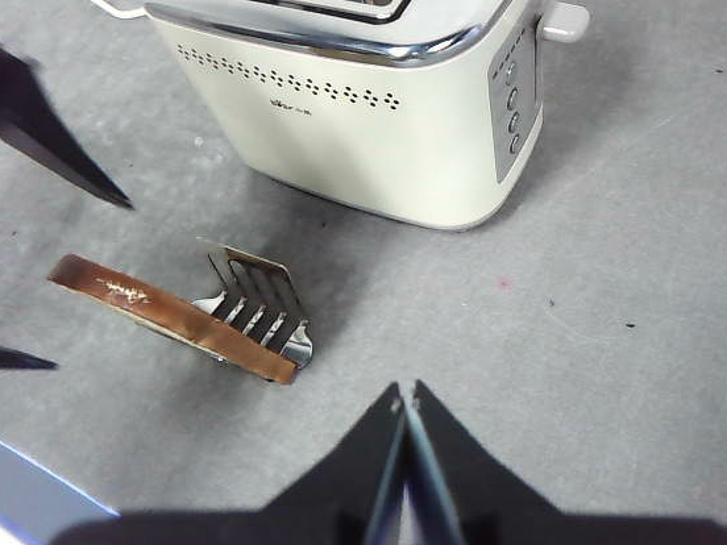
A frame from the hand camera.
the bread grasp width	0.019 metres
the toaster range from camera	0.332 metres
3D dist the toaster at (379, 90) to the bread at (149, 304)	0.168 metres
